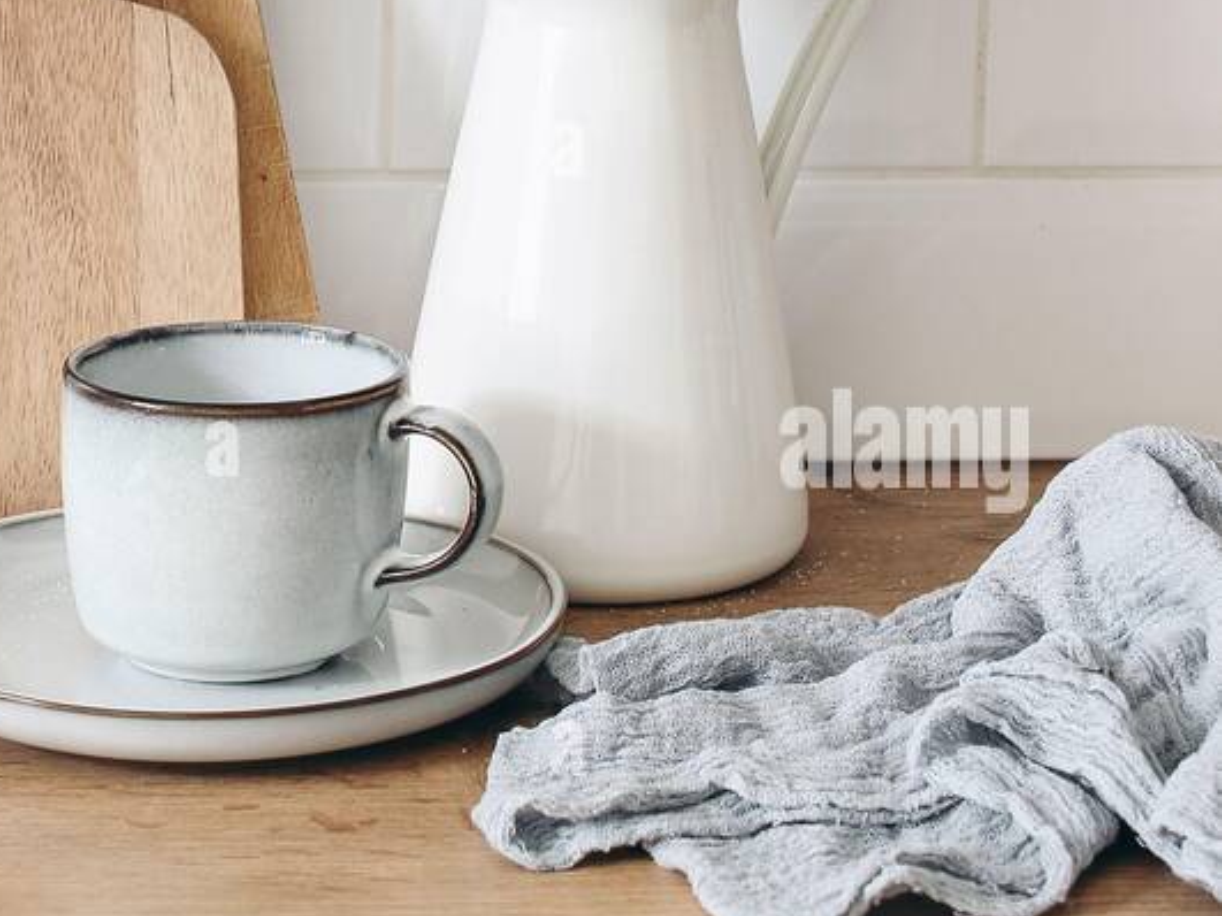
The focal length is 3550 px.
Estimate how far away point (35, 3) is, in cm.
119.9
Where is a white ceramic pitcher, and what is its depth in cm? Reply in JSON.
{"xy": [624, 233], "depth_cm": 111.6}
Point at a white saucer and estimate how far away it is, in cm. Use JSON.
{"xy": [109, 707], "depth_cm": 98.7}
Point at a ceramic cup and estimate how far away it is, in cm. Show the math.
Pixel: (247, 493)
Endpoints: (67, 521), (493, 454)
Apparent size = √((493 - 67)² + (521 - 454)²) = 431 px
Physical size ≈ 12.2 cm
Depth = focal length · physical size / apparent size = 3550 · 12.2 / 431 = 100.5 cm
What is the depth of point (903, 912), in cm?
93.2
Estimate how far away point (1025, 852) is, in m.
0.94
